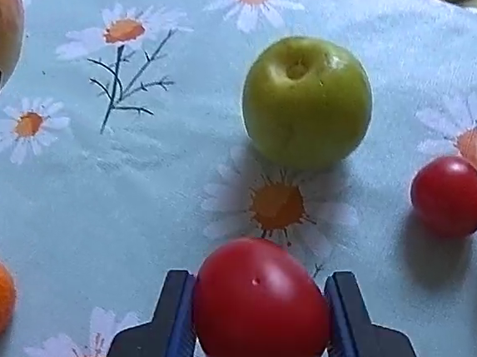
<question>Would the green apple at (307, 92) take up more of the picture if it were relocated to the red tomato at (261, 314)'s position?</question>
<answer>yes</answer>
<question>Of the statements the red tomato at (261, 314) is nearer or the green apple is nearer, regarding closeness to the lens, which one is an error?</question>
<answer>the green apple is nearer</answer>
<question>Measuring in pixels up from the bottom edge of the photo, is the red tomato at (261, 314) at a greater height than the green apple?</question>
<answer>no</answer>
